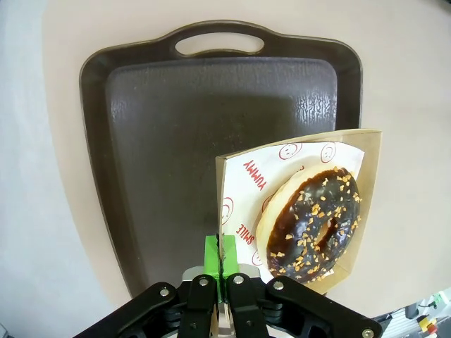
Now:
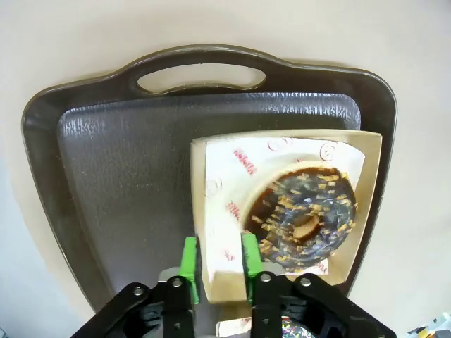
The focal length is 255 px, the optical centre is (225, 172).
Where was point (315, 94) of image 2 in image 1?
[301, 59]
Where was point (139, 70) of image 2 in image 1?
[178, 36]
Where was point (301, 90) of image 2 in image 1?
[291, 55]
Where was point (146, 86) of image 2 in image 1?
[180, 49]
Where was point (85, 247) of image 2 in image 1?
[116, 185]
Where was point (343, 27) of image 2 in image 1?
[321, 12]
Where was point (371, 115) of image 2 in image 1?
[345, 74]
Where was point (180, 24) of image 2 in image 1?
[204, 10]
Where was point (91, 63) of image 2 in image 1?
[138, 34]
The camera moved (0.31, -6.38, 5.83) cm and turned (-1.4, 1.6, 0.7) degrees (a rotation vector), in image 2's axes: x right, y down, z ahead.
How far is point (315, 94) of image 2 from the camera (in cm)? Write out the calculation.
Same point in image 1: (301, 59)
Lens distortion: too large to triangulate
Estimated depth ≈ 17.5 cm
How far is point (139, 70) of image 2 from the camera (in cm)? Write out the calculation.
Same point in image 1: (178, 36)
Lens distortion: too large to triangulate
Estimated depth ≈ 14.1 cm
